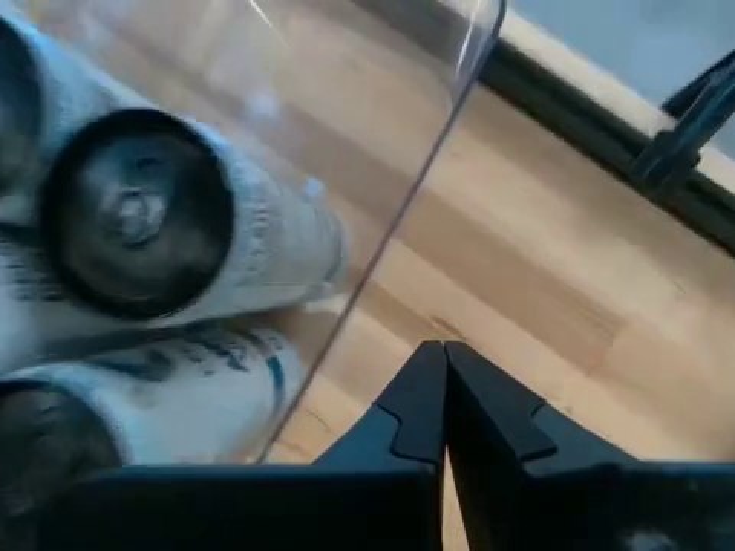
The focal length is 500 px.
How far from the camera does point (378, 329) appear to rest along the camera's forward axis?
278 mm

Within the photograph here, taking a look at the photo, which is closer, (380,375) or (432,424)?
(432,424)

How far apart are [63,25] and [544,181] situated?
295mm

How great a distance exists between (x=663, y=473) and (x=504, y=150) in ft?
0.838

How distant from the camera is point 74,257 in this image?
141 mm

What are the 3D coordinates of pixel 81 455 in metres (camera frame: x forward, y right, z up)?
(0.130, -0.072, -0.046)

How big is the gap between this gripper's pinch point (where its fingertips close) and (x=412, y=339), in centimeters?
16.9

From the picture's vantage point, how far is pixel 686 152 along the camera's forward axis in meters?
0.225

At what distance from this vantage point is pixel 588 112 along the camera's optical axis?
0.251 metres

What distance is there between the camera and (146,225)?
0.138 meters

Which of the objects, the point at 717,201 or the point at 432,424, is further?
the point at 717,201

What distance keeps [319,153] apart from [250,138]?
0.041 metres

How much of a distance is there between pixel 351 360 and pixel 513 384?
0.206m

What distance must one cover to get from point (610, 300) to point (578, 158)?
80 millimetres

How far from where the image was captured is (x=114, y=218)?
0.456 ft

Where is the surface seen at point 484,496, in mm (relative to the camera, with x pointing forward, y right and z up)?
(70, 17, -32)

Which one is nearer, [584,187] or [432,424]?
[432,424]

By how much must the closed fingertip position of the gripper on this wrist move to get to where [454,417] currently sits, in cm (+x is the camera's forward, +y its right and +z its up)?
(-2.2, -0.3, -0.6)

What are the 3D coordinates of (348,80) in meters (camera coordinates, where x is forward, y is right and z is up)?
(0.281, -0.010, 0.111)

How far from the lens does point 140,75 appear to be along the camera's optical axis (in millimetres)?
298

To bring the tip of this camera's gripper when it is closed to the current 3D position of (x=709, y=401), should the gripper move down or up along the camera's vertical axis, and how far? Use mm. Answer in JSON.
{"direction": "down", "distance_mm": 50}

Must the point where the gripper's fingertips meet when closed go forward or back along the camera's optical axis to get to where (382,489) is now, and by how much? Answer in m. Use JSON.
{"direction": "back", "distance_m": 0.074}

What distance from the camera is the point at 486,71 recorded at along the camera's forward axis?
0.877ft

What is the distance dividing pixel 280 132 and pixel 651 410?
258 millimetres

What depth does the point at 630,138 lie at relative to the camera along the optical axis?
0.246 meters
